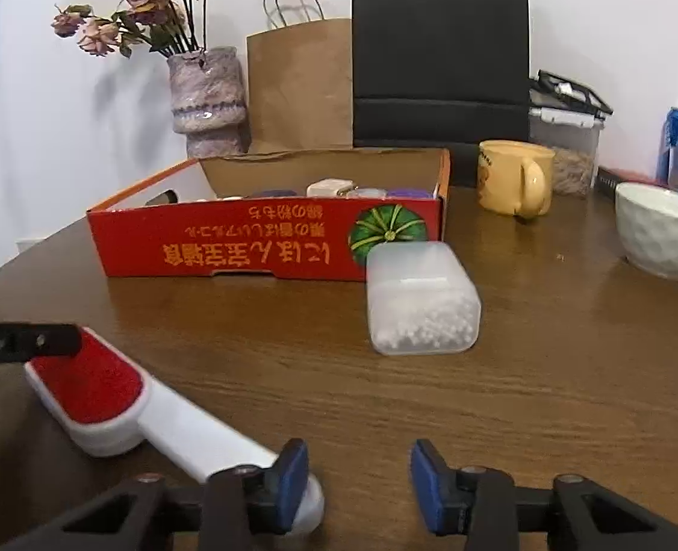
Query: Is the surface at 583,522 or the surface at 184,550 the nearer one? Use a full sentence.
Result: In this photo, of the surface at 583,522 and the surface at 184,550, the one closer to the camera is the surface at 583,522.
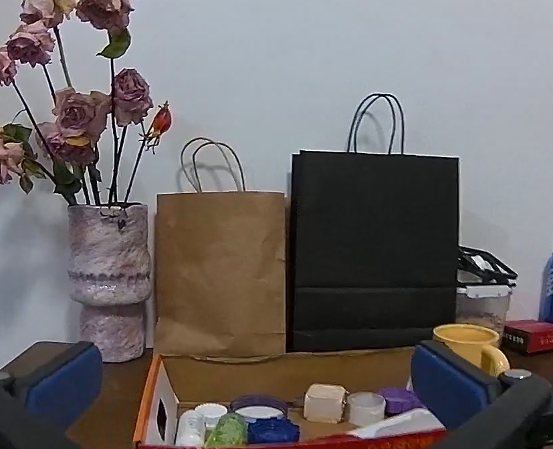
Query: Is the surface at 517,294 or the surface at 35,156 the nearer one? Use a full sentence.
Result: In this photo, of the surface at 517,294 and the surface at 35,156, the one closer to the camera is the surface at 35,156.
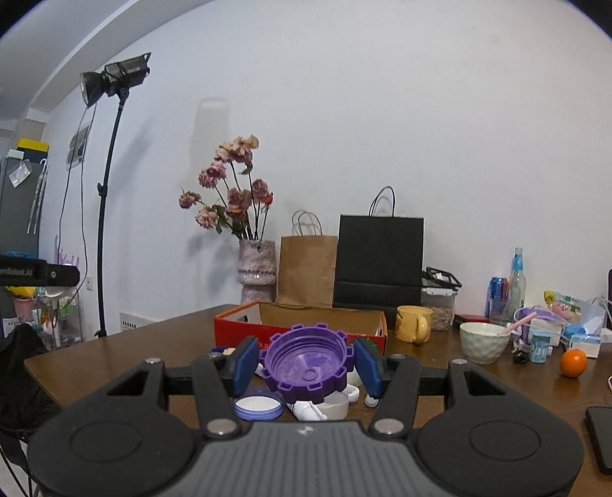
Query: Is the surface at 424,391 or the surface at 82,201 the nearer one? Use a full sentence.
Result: In this photo, of the surface at 424,391 and the surface at 82,201, the one closer to the camera is the surface at 424,391.
